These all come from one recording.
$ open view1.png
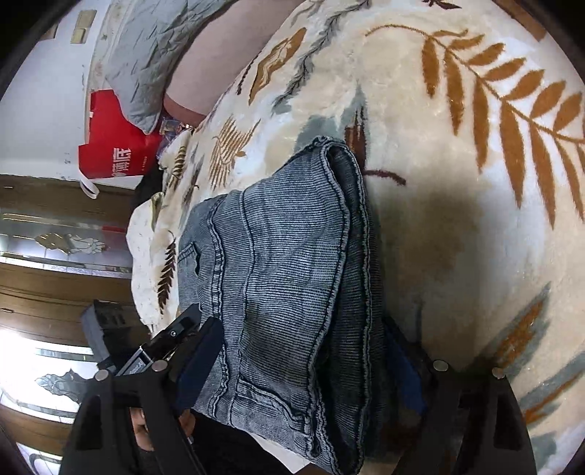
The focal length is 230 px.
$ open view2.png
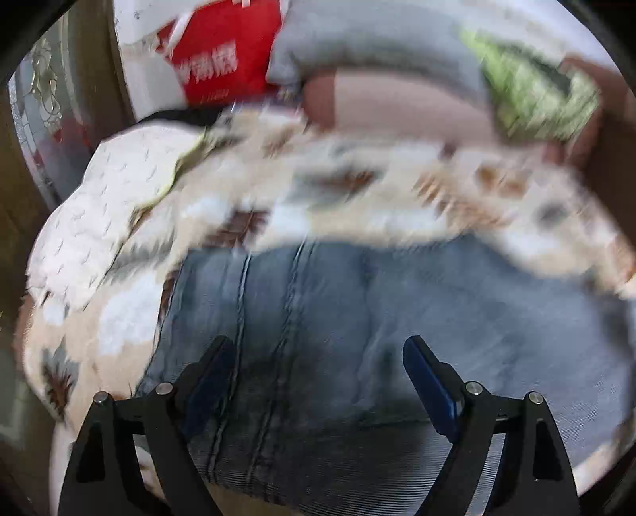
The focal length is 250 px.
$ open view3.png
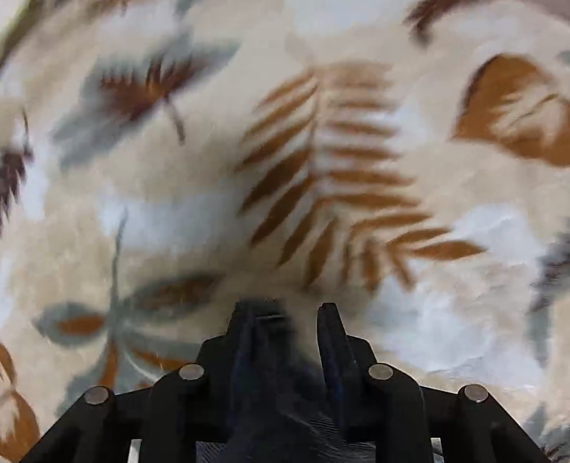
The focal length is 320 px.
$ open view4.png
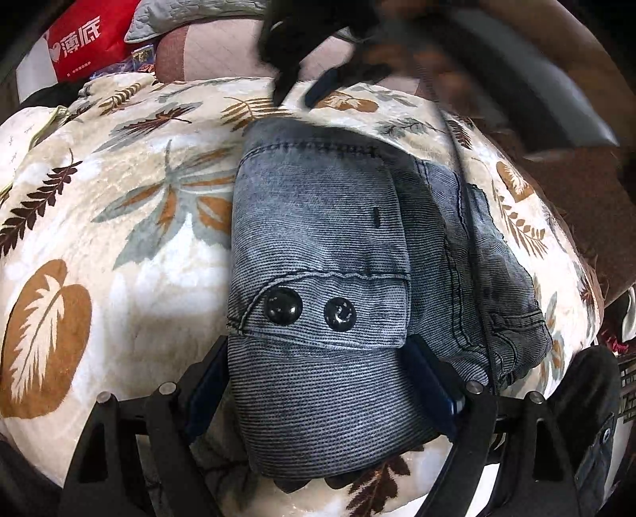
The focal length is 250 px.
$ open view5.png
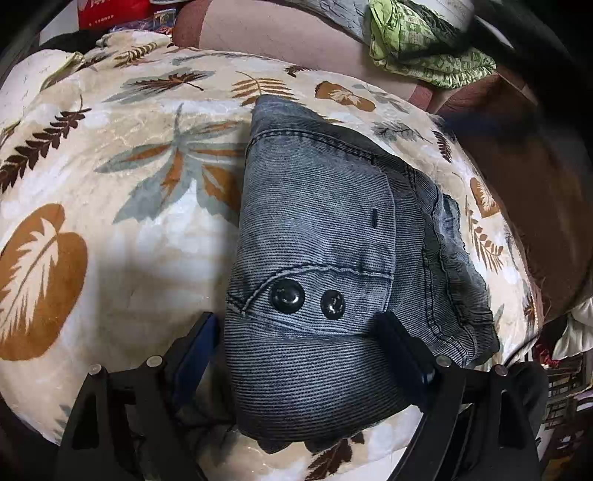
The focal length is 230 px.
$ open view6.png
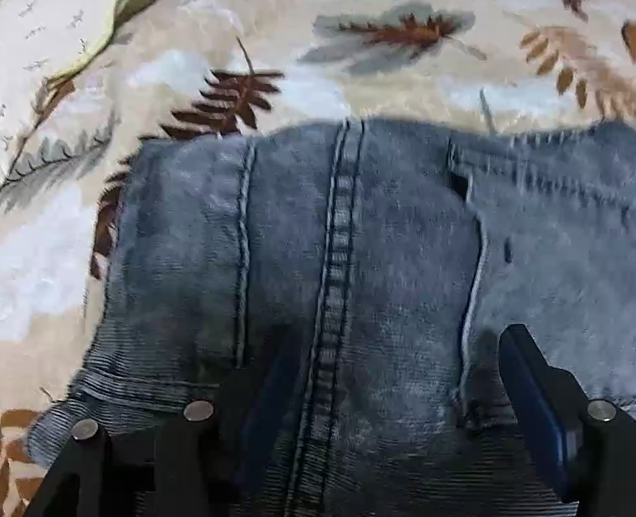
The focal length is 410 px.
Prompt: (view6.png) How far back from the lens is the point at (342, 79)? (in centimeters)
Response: 26.1

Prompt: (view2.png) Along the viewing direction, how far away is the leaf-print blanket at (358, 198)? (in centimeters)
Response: 30.3

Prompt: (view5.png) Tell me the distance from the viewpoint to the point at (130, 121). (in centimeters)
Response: 16.0

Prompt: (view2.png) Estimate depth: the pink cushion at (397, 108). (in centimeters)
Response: 47.9

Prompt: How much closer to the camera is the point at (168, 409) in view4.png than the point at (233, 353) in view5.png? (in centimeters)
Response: 2.7

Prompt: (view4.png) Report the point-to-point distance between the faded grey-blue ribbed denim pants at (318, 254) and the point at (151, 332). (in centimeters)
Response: 10.0

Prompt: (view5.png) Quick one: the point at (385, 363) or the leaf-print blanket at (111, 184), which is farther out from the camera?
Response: leaf-print blanket at (111, 184)

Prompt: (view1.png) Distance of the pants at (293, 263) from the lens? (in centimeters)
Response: 11.8

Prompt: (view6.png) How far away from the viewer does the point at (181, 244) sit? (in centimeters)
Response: 15.4

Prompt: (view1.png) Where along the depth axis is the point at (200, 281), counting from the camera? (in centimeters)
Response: 17.9

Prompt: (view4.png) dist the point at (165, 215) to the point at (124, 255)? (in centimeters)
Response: 4.4

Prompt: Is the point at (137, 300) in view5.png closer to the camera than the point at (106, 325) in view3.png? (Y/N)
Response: Y

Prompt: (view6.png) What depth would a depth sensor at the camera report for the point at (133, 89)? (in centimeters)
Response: 21.7

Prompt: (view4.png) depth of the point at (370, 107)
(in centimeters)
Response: 35.7

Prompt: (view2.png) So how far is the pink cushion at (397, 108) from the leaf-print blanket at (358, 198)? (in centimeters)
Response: 38.5

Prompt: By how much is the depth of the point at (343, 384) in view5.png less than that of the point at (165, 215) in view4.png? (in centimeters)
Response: 7.3

